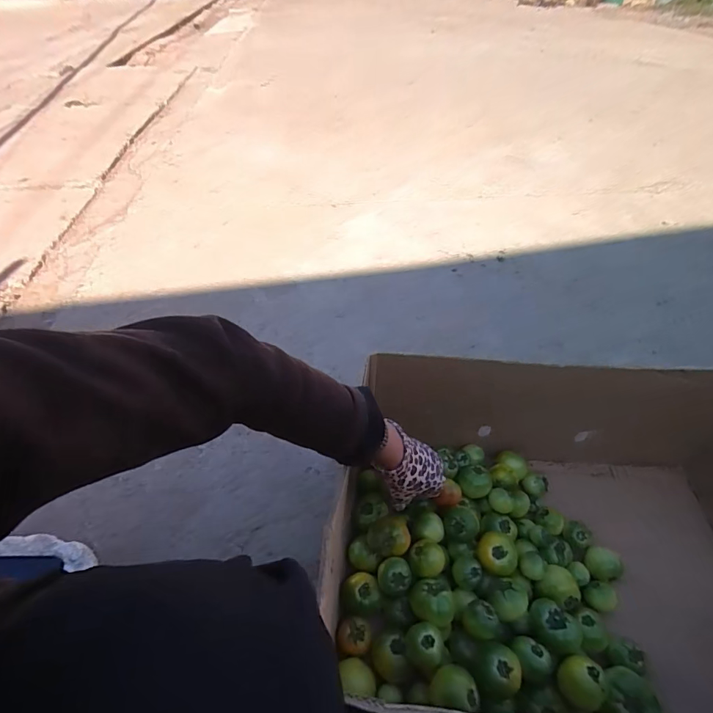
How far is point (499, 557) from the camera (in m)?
0.50
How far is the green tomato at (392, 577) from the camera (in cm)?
49.8
